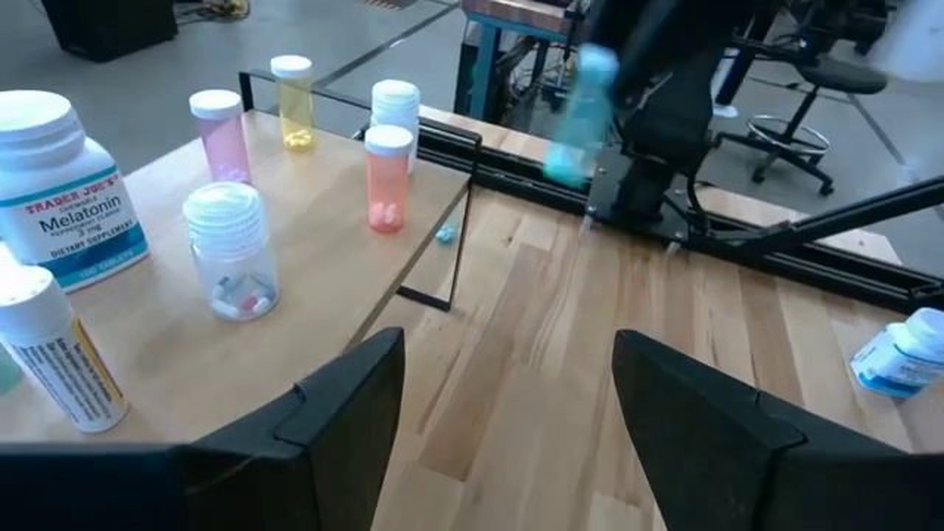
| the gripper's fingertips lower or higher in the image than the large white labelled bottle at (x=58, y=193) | Lower. |
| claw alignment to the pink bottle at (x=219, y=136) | Left: 16.3cm, up: 3.4cm. |
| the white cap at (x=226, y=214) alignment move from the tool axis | Left: 11.6cm, up: 0.9cm. |
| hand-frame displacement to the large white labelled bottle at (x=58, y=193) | Left: 19.2cm, up: 1.6cm, forward: 10.7cm. |
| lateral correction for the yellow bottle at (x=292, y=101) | Left. |
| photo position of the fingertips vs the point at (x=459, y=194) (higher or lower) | Lower. |
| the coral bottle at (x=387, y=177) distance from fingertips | 19.1cm. |
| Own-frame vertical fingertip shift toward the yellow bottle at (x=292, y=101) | Up. |
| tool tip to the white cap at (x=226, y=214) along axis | 10.1cm. |
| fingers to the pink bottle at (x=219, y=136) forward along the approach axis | 19.5cm. |
